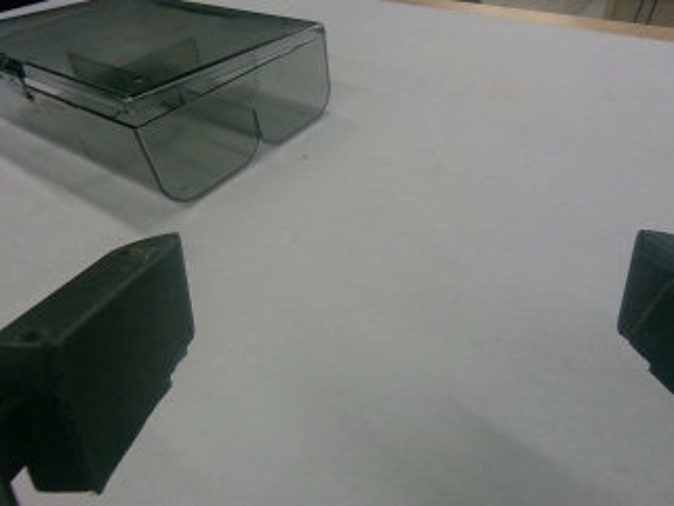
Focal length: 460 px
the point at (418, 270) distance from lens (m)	0.176
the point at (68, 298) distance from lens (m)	0.071
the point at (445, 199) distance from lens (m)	0.208
